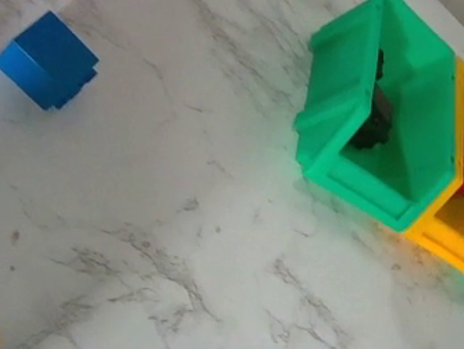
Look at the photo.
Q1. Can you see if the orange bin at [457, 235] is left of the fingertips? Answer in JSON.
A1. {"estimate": false}

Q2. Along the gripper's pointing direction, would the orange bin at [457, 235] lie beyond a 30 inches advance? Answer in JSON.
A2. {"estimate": false}

